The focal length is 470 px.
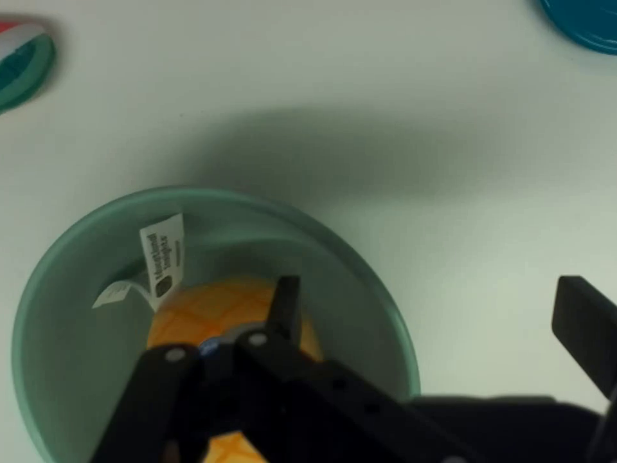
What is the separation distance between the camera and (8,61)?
232 millimetres

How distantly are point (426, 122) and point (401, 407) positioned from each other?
0.590 feet

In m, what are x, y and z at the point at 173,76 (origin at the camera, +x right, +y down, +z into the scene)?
(-0.071, -0.081, 0.252)

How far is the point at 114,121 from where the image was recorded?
263mm

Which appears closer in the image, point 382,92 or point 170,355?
point 170,355

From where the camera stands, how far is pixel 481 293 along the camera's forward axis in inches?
9.89

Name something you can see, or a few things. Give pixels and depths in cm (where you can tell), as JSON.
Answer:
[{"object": "white tabletop", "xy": [500, 193], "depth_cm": 23.8}, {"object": "white tag", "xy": [164, 257], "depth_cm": 22.0}, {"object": "pale green bowl", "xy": [69, 341]}]

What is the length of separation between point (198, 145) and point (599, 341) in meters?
0.21

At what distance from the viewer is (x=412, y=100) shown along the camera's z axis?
0.771 ft

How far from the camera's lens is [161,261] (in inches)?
8.63

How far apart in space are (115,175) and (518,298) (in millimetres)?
232

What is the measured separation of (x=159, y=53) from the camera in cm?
25.1

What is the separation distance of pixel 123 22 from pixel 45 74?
4.8cm

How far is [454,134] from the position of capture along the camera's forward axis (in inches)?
9.26

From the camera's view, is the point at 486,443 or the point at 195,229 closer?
the point at 486,443

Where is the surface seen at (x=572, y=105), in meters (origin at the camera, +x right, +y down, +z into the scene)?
(0.129, -0.062, 0.223)

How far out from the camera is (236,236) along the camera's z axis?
0.843 ft

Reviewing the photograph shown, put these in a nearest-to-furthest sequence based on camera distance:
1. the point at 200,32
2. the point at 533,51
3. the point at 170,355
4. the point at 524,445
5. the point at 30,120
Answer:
the point at 524,445
the point at 170,355
the point at 533,51
the point at 200,32
the point at 30,120
